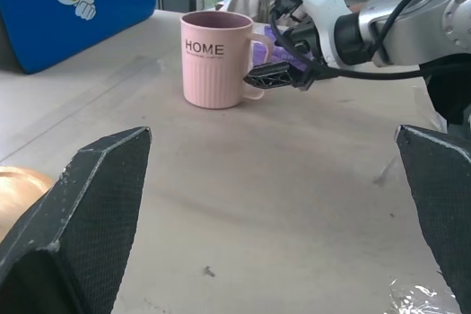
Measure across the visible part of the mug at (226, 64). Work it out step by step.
Real size ~ 10.5 cm
Edges: (226, 12), (226, 108)
Apparent size = 108 - 12 = 96 px
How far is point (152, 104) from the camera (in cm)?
39.2
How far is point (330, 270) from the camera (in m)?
0.222
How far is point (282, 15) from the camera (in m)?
0.335
